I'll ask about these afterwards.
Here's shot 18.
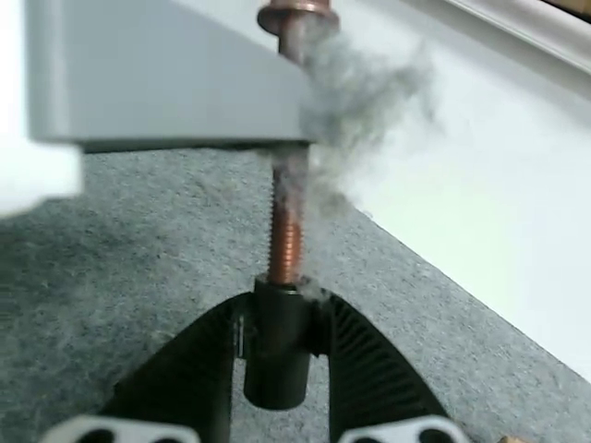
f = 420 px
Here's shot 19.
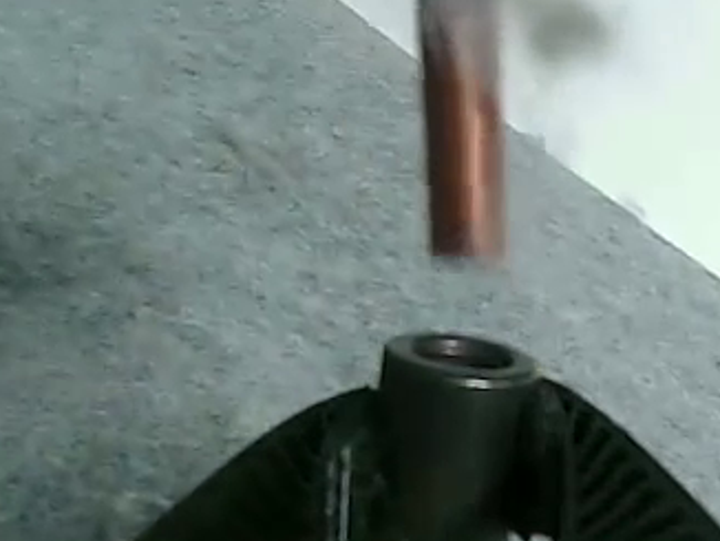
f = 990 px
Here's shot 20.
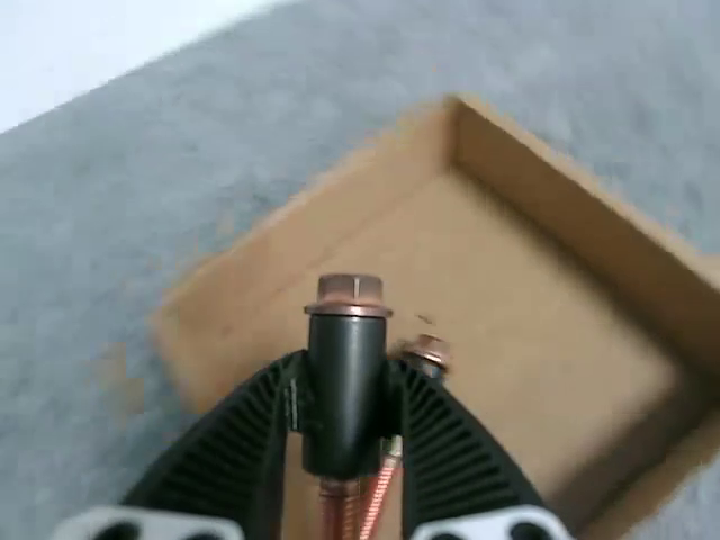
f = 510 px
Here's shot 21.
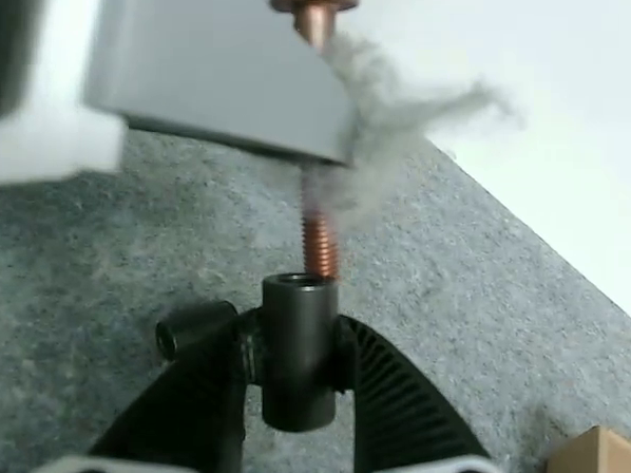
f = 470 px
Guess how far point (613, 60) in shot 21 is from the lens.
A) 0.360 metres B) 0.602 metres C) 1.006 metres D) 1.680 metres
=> A
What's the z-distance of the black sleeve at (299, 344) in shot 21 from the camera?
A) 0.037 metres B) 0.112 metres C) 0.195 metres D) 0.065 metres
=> B
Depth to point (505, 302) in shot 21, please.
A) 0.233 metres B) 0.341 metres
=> B
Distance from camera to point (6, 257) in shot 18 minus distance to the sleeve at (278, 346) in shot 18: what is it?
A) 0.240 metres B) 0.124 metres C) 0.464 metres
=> B
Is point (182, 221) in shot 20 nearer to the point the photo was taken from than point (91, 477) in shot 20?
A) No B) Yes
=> A
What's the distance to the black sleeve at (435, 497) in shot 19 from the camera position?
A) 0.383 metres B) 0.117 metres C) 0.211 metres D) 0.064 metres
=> B
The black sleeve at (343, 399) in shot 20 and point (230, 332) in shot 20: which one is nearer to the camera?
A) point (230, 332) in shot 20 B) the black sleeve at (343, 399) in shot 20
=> B
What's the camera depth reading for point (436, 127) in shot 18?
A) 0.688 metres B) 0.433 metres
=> B
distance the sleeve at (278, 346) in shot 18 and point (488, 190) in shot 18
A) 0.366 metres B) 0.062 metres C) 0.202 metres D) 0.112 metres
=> A
